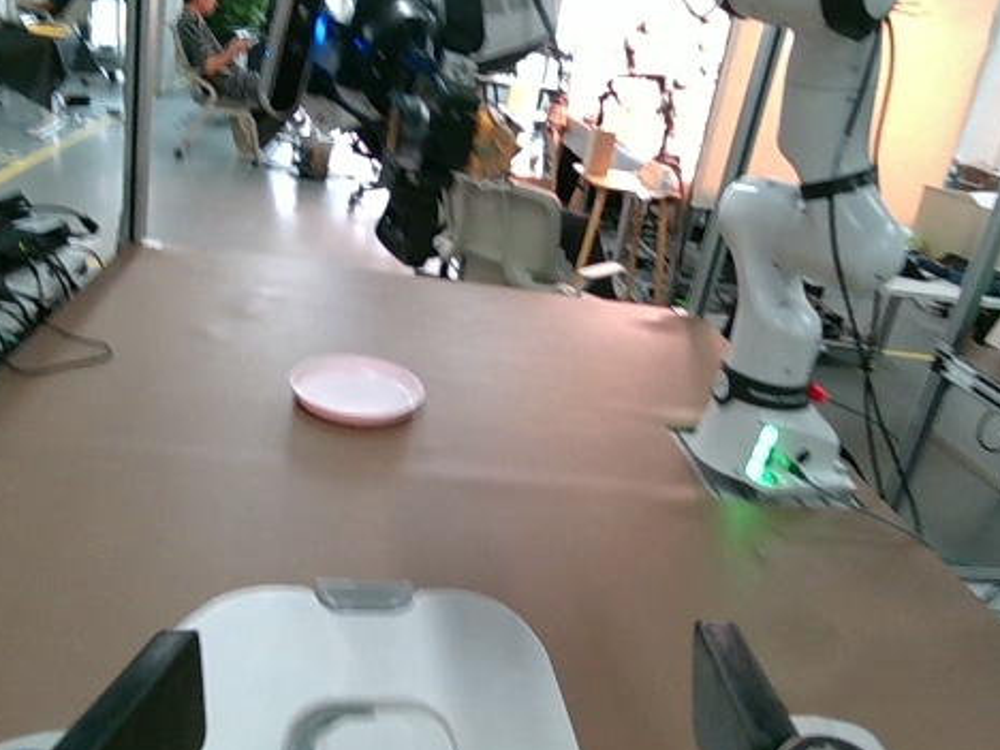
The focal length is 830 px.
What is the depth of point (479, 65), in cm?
59.1
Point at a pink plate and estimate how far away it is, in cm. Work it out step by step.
Pixel: (360, 385)
Opposite edges: (293, 391), (424, 391)
Size in the image = 424 - 293 = 131 px
Actual size ~ 18.4 cm
Depth = focal length * actual size / size in the image = 830 * 18.4 / 131 = 116.6 cm
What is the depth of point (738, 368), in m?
1.114
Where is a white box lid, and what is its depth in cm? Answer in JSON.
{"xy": [389, 701], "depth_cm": 48.6}
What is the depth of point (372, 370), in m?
1.219
